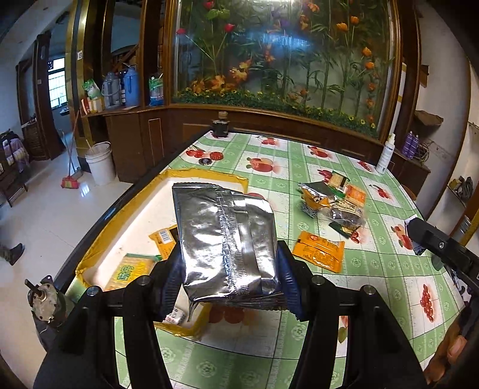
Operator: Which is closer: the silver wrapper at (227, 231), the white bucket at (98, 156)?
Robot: the silver wrapper
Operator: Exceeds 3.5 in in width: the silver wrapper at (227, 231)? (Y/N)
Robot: N
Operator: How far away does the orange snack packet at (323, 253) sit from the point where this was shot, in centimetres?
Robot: 26.0 cm
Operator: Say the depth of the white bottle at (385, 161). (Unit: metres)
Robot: 0.523 m
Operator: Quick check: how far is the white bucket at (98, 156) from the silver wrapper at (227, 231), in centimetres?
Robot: 188.6 cm
